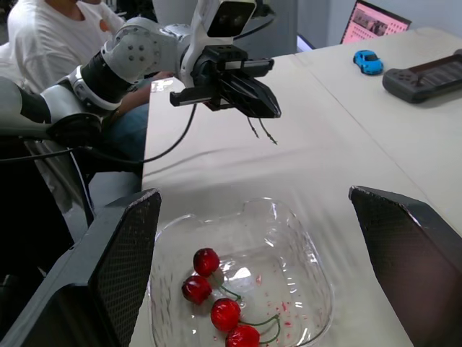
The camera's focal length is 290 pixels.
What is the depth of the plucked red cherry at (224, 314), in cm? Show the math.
Physical size: about 2.8 cm
Endpoints: (211, 312), (239, 317)
Apparent size = sqrt((239 - 211)^2 + (317 - 312)^2) = 28 px
Distance from the camera = focal length * physical size / apparent size = 290 * 2.8 / 28 = 29.0 cm
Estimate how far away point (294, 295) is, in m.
0.302
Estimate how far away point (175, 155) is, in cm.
50.0
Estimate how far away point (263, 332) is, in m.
0.280
